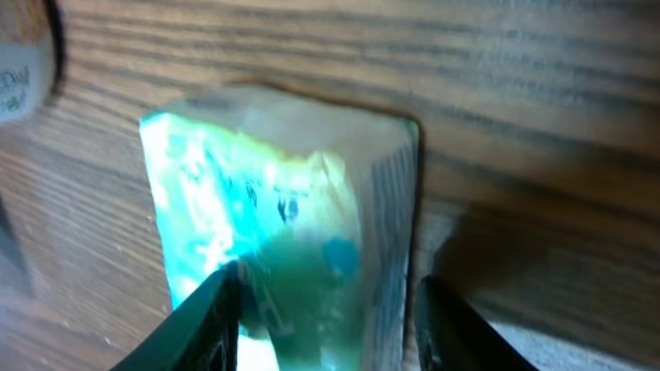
Query: With depth held fixed, what translation aligns the gripper with the green packet seen at (282, 170)?
Result: Left by 1.0 centimetres, then up by 3.2 centimetres
